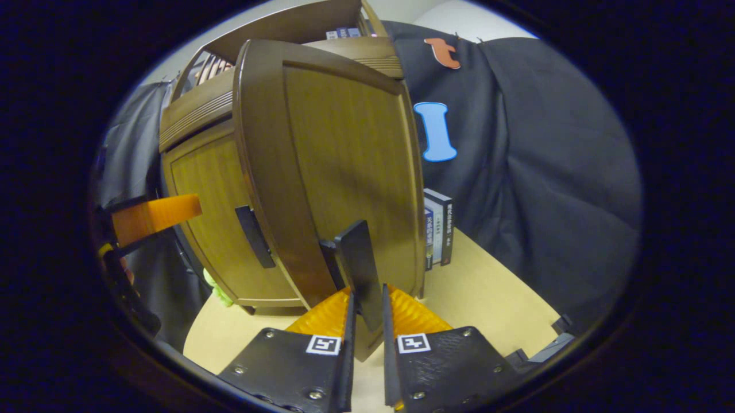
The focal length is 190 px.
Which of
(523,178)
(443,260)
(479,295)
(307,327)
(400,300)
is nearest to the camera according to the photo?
(307,327)

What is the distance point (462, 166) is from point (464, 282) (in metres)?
0.624

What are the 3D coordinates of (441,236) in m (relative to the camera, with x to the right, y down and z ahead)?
(0.232, 0.093, 0.551)

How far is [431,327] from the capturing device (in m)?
0.071

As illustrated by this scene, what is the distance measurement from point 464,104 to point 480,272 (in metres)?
0.931

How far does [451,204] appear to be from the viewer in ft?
1.664

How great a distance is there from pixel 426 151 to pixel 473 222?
20.46 inches

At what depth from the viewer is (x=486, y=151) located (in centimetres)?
79.0

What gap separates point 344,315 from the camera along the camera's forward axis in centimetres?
9.0

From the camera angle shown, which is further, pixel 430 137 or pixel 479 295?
pixel 430 137

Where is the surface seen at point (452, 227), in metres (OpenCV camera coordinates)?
(0.264, 0.059, 0.534)

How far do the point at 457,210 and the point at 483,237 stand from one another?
323 millimetres

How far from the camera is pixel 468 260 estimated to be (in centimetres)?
59.1

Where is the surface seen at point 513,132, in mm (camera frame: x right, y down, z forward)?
(826, -508, 716)

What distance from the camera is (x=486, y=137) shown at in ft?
2.519

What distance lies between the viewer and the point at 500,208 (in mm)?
914

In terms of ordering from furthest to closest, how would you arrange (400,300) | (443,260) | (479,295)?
(443,260)
(479,295)
(400,300)

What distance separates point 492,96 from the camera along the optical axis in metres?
0.701

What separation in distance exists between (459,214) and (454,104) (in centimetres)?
66.9

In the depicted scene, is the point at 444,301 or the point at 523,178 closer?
the point at 444,301

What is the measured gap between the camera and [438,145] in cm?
77.3

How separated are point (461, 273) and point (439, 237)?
0.172 metres

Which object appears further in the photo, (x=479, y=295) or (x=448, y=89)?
(x=448, y=89)
